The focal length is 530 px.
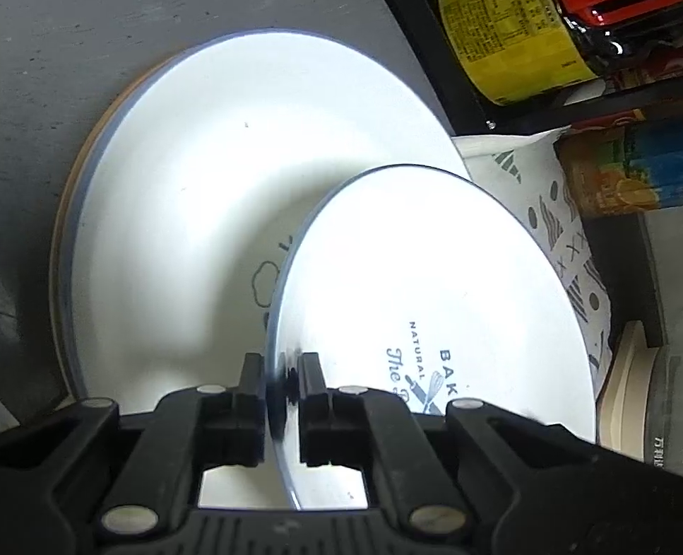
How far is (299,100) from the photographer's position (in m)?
0.20

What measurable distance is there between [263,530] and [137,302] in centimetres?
11.2

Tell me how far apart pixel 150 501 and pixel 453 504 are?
0.133ft

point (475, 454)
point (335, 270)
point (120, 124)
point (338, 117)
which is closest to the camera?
point (475, 454)

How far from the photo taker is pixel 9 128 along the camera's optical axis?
0.15m

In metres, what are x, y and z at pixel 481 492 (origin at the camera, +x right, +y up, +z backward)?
(0.023, -0.035, -0.078)

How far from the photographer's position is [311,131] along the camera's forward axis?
207mm

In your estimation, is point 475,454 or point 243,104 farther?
point 243,104

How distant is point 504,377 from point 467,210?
0.245 feet

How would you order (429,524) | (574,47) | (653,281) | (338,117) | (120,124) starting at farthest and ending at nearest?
(653,281)
(574,47)
(338,117)
(120,124)
(429,524)

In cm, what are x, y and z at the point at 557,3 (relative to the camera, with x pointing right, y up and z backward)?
(12.1, 14.3, -24.0)

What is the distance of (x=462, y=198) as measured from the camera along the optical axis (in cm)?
20.4

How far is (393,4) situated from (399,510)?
30.3 cm

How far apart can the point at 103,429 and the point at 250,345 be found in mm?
108

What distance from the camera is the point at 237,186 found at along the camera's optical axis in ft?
0.61

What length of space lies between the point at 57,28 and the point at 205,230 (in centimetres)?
9.9

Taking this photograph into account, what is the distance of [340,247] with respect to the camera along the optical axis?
0.18 m

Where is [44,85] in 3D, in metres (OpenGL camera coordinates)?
(-0.107, 0.069, -0.161)

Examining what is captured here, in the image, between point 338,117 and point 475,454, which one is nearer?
point 475,454

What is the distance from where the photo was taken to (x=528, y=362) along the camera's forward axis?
0.730 feet

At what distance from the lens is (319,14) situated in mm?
256

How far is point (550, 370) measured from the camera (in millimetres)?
221
